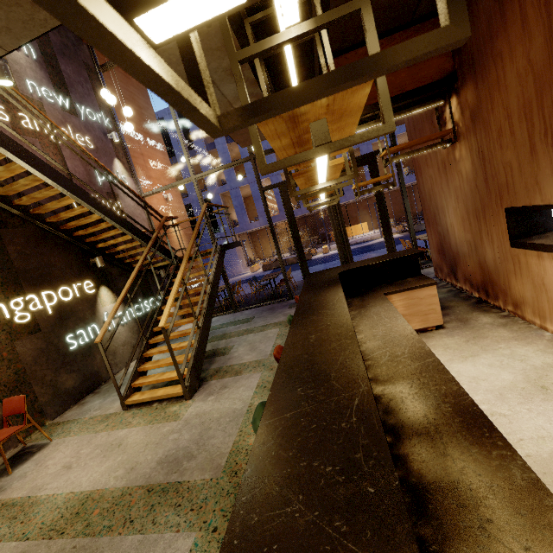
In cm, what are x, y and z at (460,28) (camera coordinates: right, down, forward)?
(32, -42, 47)

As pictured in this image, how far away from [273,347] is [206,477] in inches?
114

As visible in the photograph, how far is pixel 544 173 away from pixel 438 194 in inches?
112

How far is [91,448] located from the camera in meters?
3.88

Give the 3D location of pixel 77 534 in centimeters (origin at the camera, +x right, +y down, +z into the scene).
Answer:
(-184, 239, 256)

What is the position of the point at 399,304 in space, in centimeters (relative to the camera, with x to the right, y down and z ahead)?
(196, 45, 440)

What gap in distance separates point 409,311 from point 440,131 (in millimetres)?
2899

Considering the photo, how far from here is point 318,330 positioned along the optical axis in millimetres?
2535

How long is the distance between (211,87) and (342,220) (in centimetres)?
816

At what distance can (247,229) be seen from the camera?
26.1 m

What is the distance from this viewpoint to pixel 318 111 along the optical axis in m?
1.11

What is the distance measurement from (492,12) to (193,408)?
20.7ft

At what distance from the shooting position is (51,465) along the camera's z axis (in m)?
3.74

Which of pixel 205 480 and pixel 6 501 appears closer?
pixel 205 480

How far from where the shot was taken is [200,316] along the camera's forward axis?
5.64m

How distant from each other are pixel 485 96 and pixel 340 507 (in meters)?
4.86

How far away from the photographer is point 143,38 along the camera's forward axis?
0.33 metres

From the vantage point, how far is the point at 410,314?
4.40 meters

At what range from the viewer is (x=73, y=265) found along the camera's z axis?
627 cm

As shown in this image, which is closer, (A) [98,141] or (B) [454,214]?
(B) [454,214]

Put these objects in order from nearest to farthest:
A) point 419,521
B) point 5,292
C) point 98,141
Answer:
point 419,521
point 5,292
point 98,141

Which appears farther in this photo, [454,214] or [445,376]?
[454,214]

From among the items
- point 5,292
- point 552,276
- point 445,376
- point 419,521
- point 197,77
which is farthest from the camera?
point 5,292
